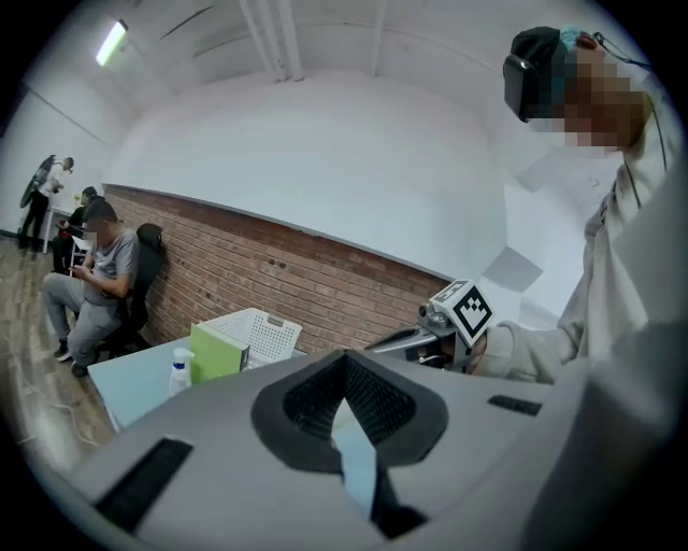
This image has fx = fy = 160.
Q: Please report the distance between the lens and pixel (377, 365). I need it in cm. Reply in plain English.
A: The distance from the camera to pixel (377, 365) is 7.8 cm.
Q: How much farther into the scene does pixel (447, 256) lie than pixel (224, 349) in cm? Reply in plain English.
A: With pixel (224, 349) set to zero depth, pixel (447, 256) sits at 49.3 cm.
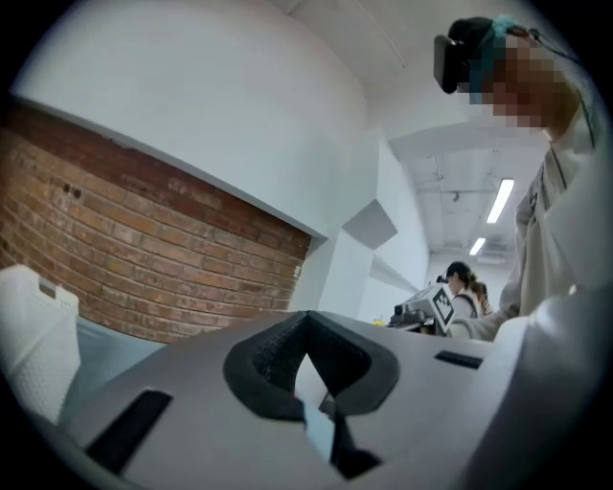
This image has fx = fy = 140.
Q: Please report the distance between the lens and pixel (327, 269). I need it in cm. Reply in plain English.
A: The distance from the camera to pixel (327, 269) is 67.8 cm.
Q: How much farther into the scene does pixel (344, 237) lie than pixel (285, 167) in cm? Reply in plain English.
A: With pixel (285, 167) set to zero depth, pixel (344, 237) sits at 18.2 cm.
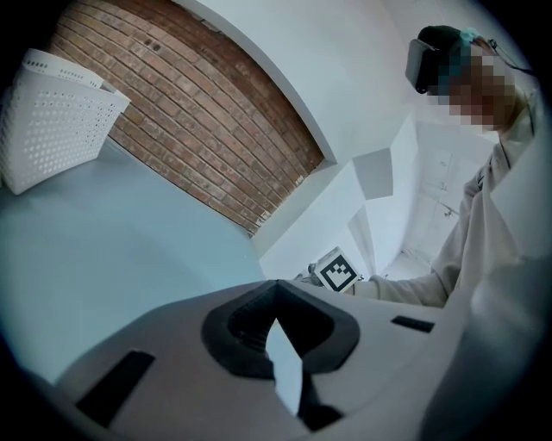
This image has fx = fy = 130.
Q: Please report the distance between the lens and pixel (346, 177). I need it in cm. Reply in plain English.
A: The distance from the camera to pixel (346, 177) is 68.2 cm.
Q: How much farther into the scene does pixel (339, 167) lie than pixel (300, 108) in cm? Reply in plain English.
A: With pixel (300, 108) set to zero depth, pixel (339, 167) sits at 16.1 cm.
